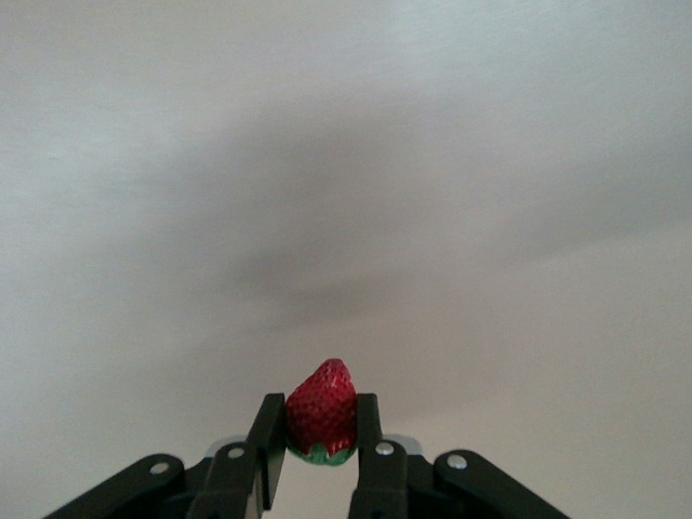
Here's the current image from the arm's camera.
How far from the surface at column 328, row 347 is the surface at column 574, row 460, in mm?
About 237 millimetres

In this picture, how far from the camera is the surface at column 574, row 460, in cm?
About 35.8 centimetres

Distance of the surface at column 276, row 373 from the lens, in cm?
About 34.7 centimetres

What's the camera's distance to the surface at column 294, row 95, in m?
About 0.257 metres

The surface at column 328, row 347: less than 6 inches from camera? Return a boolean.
False

